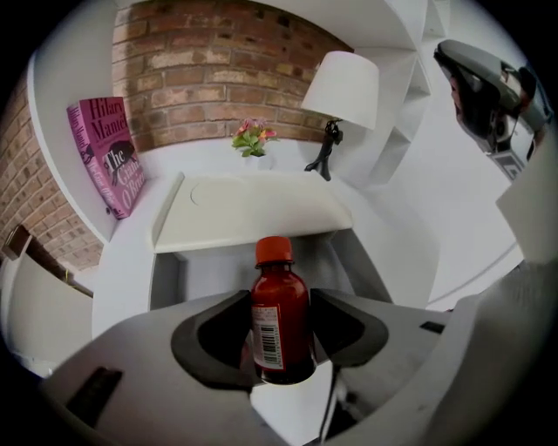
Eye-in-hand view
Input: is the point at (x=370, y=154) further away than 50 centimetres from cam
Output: No
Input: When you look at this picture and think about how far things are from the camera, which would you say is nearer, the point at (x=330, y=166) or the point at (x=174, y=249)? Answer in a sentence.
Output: Between the point at (x=330, y=166) and the point at (x=174, y=249), the one that comes first in depth is the point at (x=174, y=249).
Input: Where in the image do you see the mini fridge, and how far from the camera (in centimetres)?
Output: I can't spot any mini fridge.
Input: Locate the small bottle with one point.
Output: (x=281, y=314)
